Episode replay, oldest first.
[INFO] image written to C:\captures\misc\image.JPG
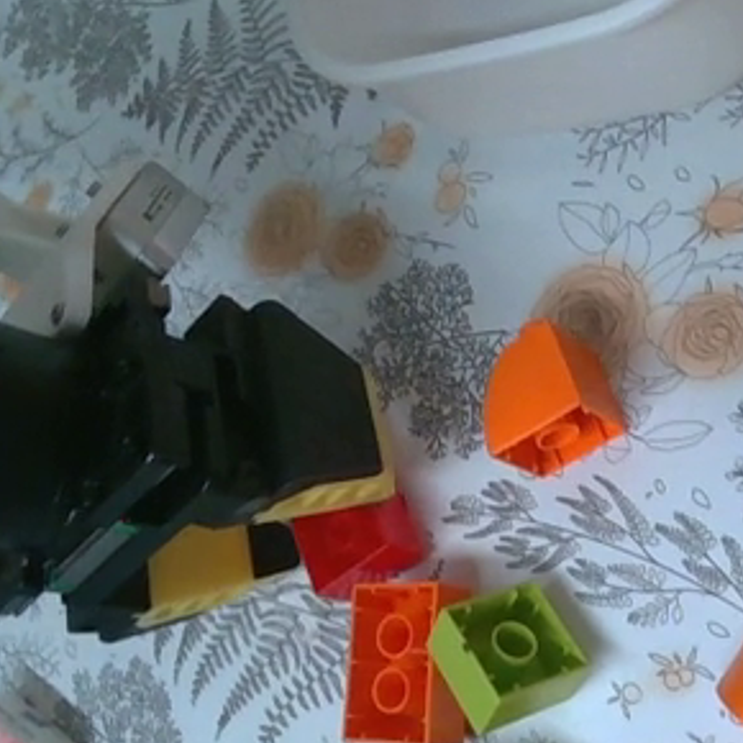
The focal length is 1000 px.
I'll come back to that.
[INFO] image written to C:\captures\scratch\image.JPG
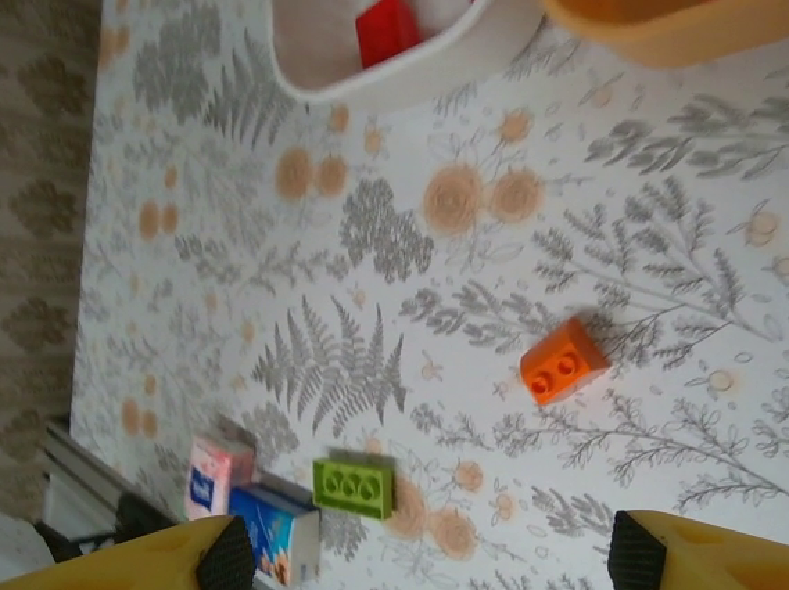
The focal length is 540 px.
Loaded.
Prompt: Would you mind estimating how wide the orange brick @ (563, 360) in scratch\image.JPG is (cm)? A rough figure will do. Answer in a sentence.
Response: I'd say 4 centimetres.

